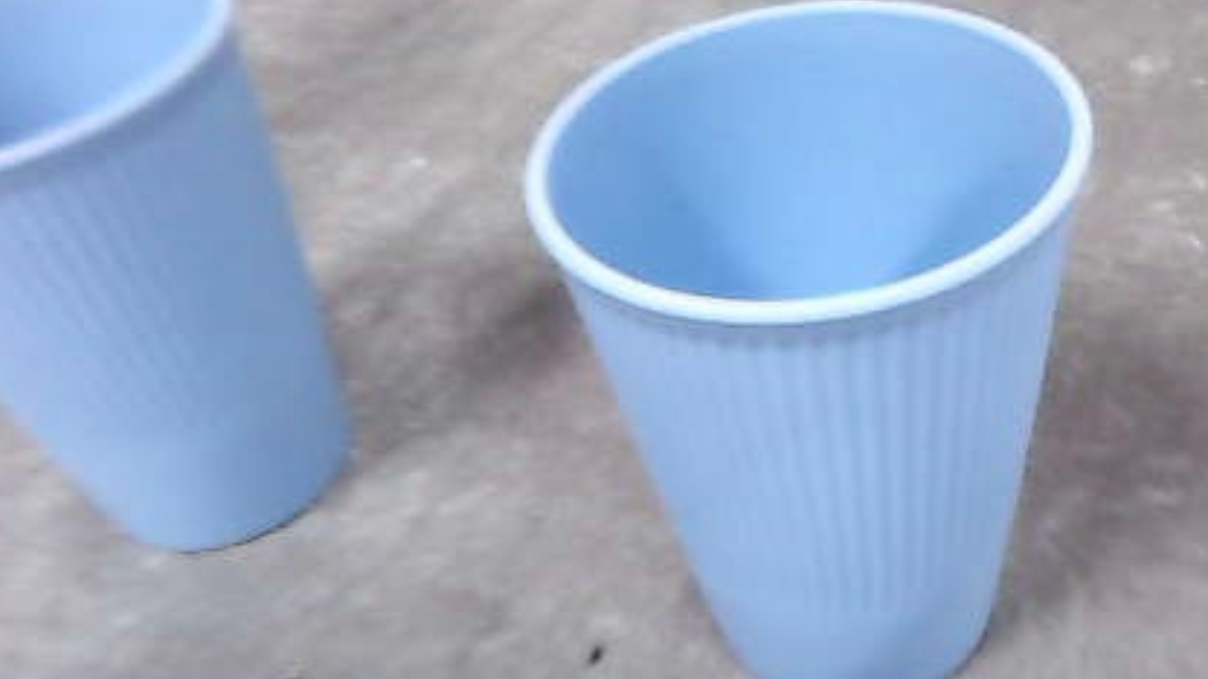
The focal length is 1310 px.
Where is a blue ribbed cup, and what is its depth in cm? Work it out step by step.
Location: (800, 210)
Endpoints: (712, 611), (842, 4)
Span in pixels = √((842 - 712)² + (611 - 4)²) = 621 px
Physical span ≈ 10.8 cm
Depth = focal length × physical span / span in pixels = 1310 × 10.8 / 621 = 22.8 cm
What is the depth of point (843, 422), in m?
0.182
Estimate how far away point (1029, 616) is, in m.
0.257
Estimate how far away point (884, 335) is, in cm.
17.0
